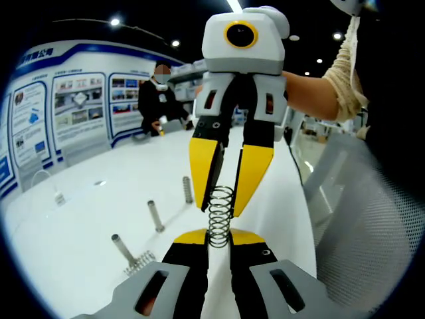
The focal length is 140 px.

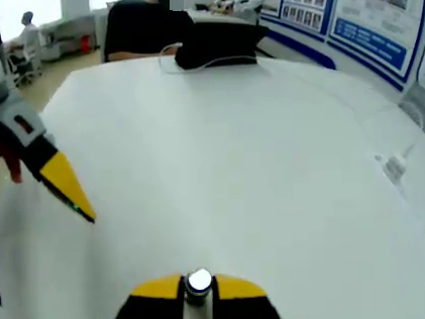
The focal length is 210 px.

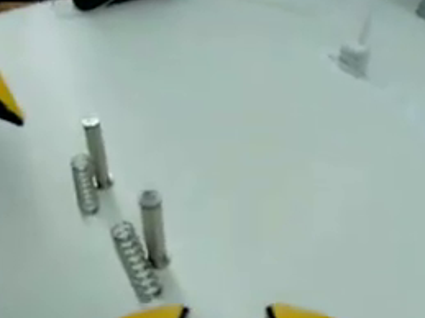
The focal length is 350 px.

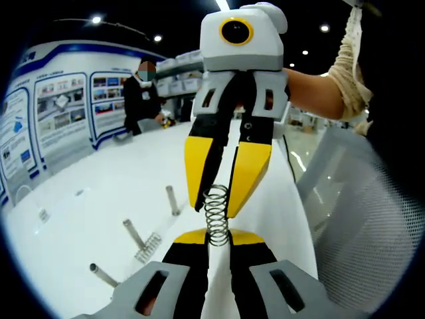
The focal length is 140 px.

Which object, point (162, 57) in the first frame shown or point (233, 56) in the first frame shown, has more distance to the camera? Of the two, point (162, 57) in the first frame shown and point (233, 56) in the first frame shown, the farther is point (162, 57) in the first frame shown.
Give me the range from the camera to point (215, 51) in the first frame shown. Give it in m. The scene depth at point (215, 51) in the first frame shown is 0.097 metres.
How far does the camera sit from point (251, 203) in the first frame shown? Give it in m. Along the camera's viewing axis, point (251, 203) in the first frame shown is 0.272 metres out.
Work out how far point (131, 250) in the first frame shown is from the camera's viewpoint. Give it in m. Point (131, 250) in the first frame shown has a depth from the camera of 0.156 metres.
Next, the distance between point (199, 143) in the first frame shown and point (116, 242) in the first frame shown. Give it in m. The distance separating point (199, 143) in the first frame shown and point (116, 242) in the first frame shown is roughly 0.148 metres.
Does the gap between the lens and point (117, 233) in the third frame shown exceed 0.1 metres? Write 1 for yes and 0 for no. 1
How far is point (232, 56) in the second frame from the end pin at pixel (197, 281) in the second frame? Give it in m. Point (232, 56) in the second frame and the end pin at pixel (197, 281) in the second frame sit about 0.530 metres from each other.
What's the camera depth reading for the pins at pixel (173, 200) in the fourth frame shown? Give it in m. The estimated depth of the pins at pixel (173, 200) in the fourth frame shown from the camera is 0.226 metres.
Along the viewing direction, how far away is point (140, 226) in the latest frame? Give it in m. The distance from the camera to point (140, 226) in the latest frame is 0.206 metres.
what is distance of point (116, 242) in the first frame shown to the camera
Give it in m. Seen from the camera, point (116, 242) in the first frame shown lies at a depth of 0.113 metres.
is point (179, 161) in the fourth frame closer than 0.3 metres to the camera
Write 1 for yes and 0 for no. 0
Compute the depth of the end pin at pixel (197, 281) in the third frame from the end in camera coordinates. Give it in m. The range from the camera to the end pin at pixel (197, 281) in the third frame from the end is 0.101 metres.
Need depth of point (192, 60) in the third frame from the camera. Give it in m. Point (192, 60) in the third frame has a depth from the camera of 0.429 metres.
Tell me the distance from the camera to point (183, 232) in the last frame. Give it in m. Seen from the camera, point (183, 232) in the last frame lies at a depth of 0.201 metres.
